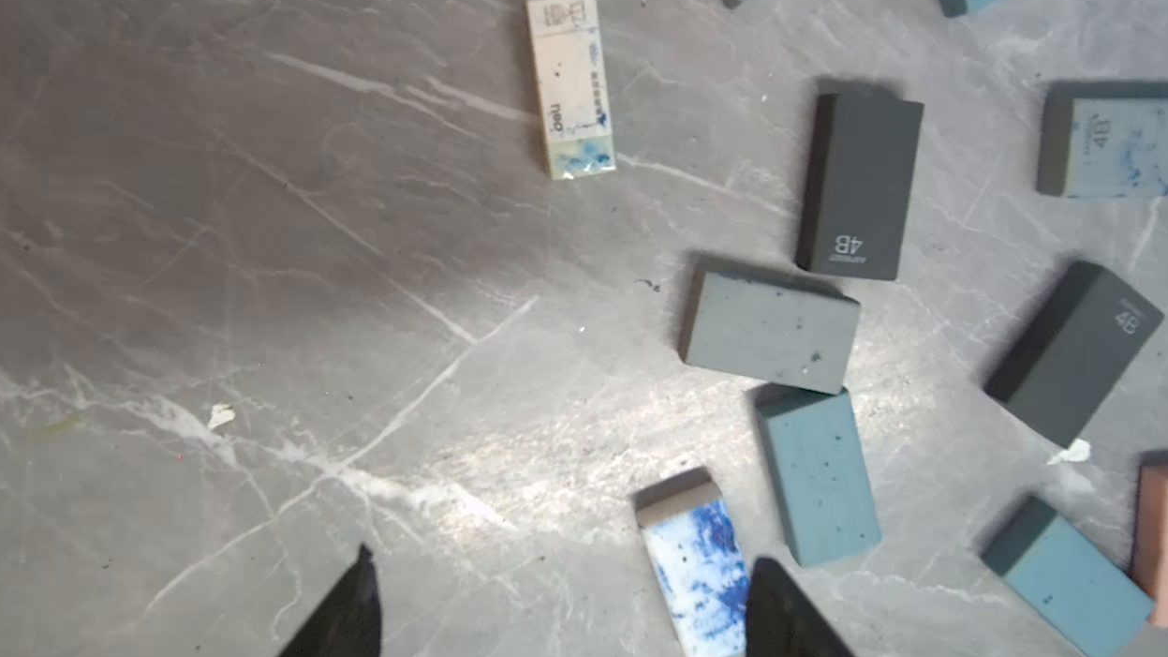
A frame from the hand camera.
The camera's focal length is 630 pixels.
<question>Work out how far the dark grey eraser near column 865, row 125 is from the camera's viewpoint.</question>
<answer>Approximately 16.3 cm.</answer>
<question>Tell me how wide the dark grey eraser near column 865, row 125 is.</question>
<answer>Approximately 2.7 cm.</answer>
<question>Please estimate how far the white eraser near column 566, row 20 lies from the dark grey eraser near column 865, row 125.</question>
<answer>Approximately 8.1 cm.</answer>
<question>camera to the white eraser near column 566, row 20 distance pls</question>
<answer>Approximately 15.2 cm.</answer>
